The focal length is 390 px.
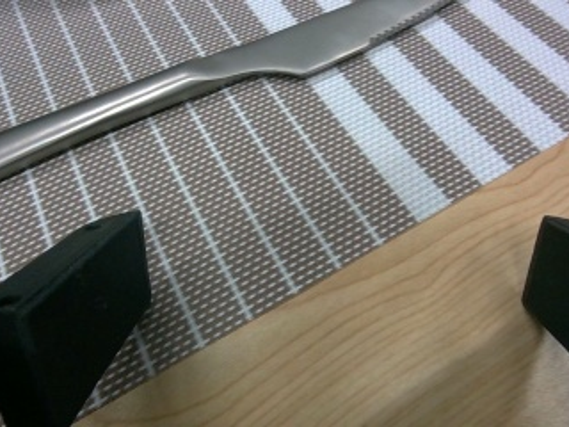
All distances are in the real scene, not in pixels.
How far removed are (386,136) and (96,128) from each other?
0.287 feet

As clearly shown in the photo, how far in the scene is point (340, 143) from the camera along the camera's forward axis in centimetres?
11.5

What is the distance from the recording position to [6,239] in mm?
108

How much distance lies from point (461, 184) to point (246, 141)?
64mm

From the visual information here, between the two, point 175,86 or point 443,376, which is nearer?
point 443,376

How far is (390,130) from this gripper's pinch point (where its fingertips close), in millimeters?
37

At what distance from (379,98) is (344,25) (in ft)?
0.099

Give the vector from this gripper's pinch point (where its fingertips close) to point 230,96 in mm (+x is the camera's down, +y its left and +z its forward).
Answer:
(-45, 32, 12)

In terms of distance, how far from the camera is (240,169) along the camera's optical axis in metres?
0.113

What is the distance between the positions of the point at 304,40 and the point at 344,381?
0.344 ft

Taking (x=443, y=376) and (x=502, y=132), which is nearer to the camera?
(x=443, y=376)

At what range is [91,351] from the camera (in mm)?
68

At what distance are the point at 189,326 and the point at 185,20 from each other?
11.0cm

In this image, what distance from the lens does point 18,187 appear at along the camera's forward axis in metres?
0.115

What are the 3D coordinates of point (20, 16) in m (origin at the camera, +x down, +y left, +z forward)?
(-0.073, 0.098, 0.147)

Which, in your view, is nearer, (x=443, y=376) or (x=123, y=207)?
(x=443, y=376)

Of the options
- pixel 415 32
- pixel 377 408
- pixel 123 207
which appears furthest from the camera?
pixel 415 32

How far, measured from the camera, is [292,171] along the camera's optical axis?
11.2cm

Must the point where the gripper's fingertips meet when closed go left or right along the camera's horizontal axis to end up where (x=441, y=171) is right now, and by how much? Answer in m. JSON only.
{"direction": "right", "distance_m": 0.031}

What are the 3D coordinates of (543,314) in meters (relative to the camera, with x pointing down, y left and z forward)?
(0.022, -0.056, 0.080)

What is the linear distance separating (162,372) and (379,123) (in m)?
0.091

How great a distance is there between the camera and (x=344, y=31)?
0.129 m

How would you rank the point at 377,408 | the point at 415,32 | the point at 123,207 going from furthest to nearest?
1. the point at 415,32
2. the point at 123,207
3. the point at 377,408

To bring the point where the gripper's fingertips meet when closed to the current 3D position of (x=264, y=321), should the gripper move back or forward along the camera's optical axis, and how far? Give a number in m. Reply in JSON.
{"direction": "back", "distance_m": 0.018}

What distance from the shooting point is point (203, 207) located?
109 millimetres

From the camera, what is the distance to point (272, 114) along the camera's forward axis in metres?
0.121

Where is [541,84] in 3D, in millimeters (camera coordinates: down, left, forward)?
(-42, -83, 121)
